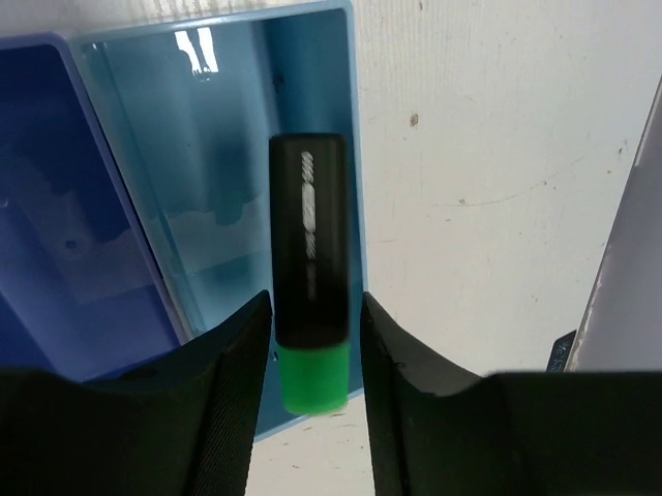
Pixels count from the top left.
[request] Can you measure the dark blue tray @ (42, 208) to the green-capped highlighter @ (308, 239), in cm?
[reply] approx. 12.0 cm
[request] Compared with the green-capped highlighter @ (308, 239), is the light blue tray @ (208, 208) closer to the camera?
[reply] no
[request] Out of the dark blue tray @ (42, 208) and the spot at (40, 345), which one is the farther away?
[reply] the spot at (40, 345)
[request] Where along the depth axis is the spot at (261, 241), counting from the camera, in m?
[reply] approx. 0.218 m
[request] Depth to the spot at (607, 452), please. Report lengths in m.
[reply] approx. 0.030 m
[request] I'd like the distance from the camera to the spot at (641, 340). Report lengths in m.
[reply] approx. 0.428 m
